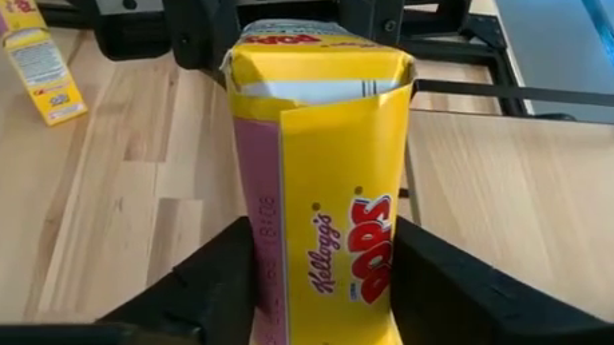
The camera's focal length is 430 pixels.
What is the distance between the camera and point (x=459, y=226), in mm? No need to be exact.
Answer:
By my estimate, point (x=459, y=226) is 307 mm from the camera.
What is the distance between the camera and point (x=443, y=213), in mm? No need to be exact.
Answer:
By my estimate, point (x=443, y=213) is 310 mm from the camera.
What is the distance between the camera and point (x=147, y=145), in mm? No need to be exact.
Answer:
By my estimate, point (x=147, y=145) is 460 mm from the camera.
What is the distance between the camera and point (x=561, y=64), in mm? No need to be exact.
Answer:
By my estimate, point (x=561, y=64) is 1937 mm from the camera.
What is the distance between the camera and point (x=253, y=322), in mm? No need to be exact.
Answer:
By my estimate, point (x=253, y=322) is 99 mm from the camera.
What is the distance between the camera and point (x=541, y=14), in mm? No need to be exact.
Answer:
By my estimate, point (x=541, y=14) is 2096 mm from the camera.
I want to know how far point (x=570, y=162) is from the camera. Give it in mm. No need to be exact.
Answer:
Point (x=570, y=162) has a depth from the camera of 350 mm.
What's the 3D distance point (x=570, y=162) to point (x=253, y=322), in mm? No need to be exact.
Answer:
A string stretched from point (x=570, y=162) to point (x=253, y=322) would measure 336 mm.
